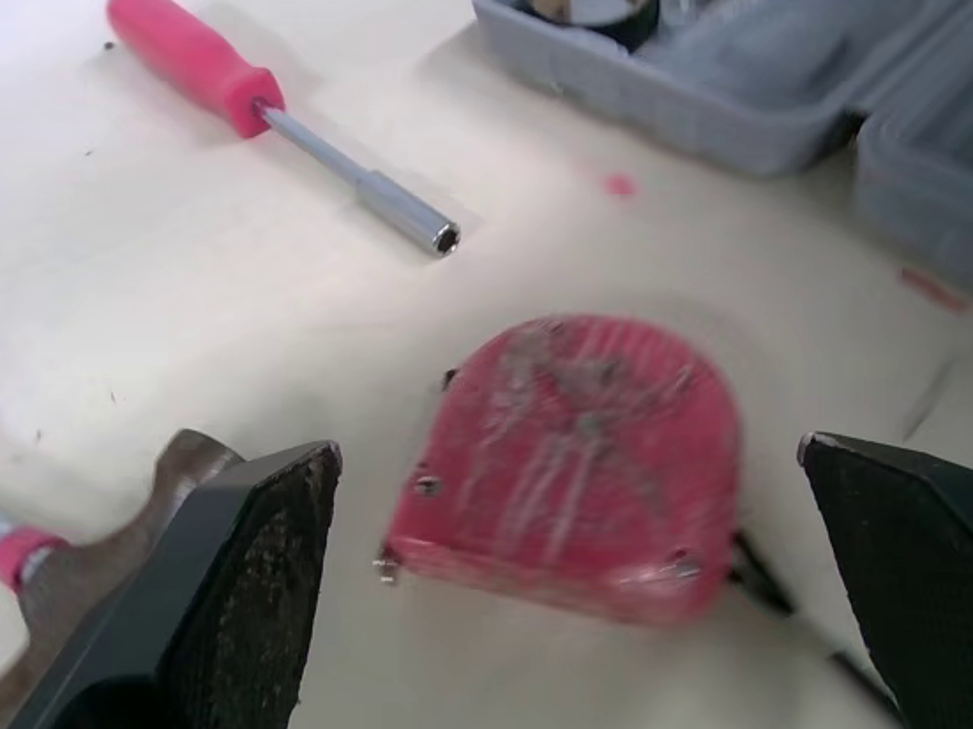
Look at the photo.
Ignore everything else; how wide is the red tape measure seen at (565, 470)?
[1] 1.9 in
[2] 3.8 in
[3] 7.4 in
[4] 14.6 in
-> [1]
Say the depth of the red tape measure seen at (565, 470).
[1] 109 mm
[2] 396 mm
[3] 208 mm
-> [1]
